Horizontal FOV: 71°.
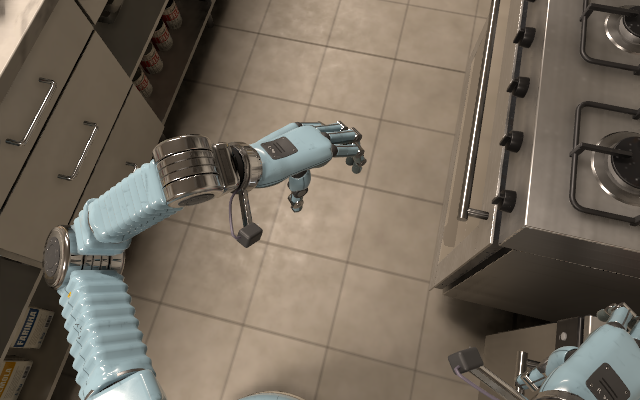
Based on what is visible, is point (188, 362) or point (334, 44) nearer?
point (188, 362)

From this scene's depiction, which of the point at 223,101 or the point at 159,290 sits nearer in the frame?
the point at 159,290

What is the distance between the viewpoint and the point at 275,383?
149.1cm

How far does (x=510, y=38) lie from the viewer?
1.096 m

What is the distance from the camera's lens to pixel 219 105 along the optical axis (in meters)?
1.860

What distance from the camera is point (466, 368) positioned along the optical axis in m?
0.395

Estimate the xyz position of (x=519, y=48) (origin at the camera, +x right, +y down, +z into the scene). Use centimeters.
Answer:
(45.6, -34.6, 103.3)

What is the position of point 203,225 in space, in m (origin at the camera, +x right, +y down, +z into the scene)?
(-0.434, 0.095, 1.685)

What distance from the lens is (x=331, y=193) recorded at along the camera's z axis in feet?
5.624

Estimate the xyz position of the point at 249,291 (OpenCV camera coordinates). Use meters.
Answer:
(-0.249, 0.323, 1.597)

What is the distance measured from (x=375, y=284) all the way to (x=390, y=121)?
657 mm

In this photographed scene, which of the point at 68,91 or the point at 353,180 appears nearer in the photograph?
the point at 68,91

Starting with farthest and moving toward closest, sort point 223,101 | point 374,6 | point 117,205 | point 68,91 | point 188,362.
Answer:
point 374,6, point 223,101, point 188,362, point 68,91, point 117,205

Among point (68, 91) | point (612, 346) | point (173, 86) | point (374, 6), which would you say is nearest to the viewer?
point (612, 346)

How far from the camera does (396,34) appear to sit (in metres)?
1.956

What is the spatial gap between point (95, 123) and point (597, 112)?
3.841 ft

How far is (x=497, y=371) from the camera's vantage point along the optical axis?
4.095 ft

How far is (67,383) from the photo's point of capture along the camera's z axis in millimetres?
1510

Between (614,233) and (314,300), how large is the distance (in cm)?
102.3

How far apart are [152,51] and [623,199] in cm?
153.5

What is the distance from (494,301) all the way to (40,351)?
1395mm

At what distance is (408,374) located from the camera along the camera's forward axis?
1.489 meters

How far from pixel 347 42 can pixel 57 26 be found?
1192 millimetres
